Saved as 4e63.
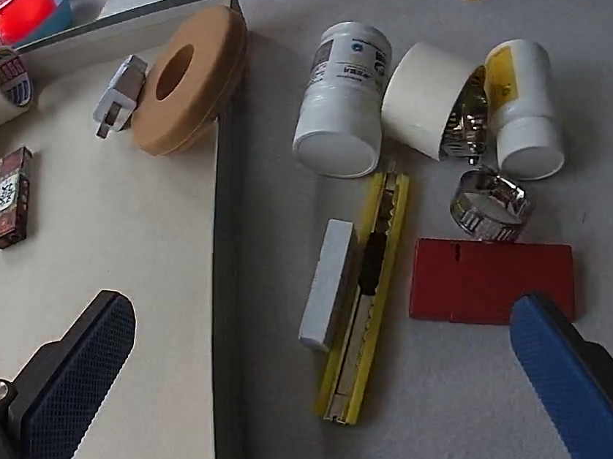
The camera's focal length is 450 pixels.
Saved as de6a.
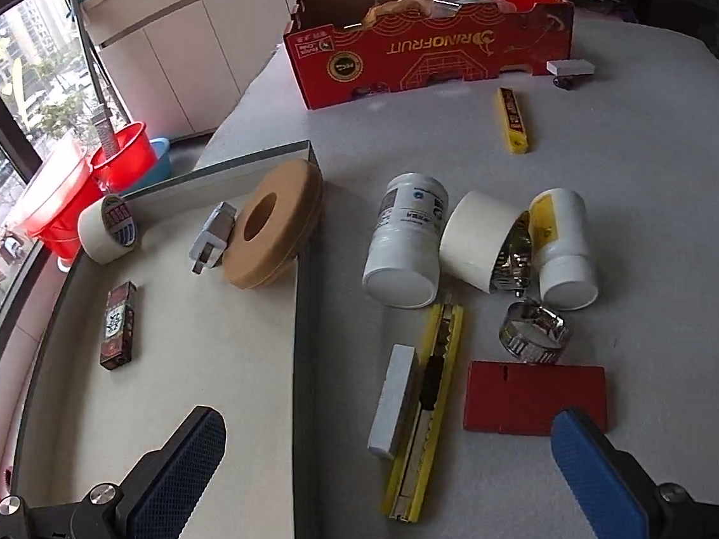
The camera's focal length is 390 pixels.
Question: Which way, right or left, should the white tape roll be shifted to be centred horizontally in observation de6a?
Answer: Left.

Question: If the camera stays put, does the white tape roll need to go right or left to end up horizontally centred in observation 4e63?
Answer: Left.

